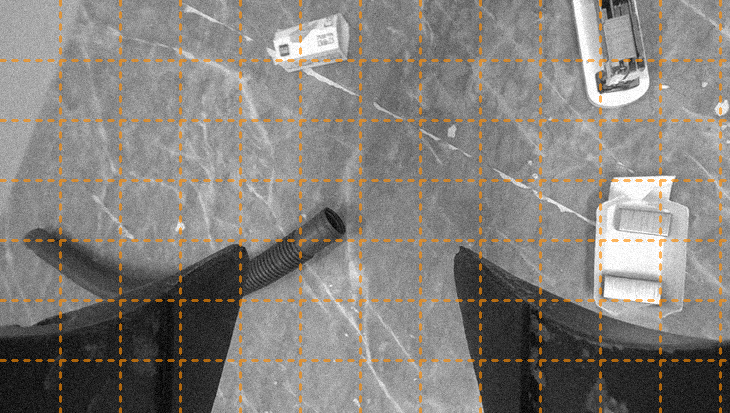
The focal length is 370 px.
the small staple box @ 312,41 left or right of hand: left
